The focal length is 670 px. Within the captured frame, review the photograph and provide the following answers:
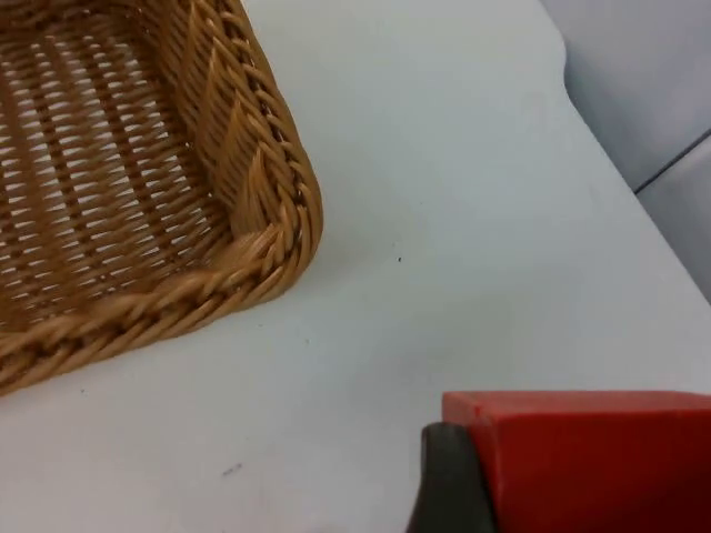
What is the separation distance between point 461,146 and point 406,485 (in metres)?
0.24

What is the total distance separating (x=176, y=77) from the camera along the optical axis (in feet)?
1.42

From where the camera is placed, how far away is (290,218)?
314 millimetres

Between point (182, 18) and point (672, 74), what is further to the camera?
point (672, 74)

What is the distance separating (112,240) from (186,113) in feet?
0.31

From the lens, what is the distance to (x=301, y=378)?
1.397 ft

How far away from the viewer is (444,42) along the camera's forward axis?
0.52m

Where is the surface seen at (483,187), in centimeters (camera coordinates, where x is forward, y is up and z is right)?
(49.0, 7.1, 9.4)

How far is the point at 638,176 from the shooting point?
0.53m

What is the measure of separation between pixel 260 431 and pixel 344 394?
5.7cm

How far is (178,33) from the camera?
0.40 metres

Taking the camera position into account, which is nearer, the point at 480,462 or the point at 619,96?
the point at 480,462

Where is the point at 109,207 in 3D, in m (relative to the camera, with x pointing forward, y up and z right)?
(0.425, 0.049, -0.153)

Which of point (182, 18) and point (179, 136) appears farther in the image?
point (179, 136)

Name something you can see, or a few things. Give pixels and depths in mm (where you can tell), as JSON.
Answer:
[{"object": "basket", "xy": [267, 238]}, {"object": "red block", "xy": [588, 450], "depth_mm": 91}]

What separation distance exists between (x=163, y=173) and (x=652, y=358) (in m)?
0.35

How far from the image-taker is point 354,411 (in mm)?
425

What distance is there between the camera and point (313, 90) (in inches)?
19.29
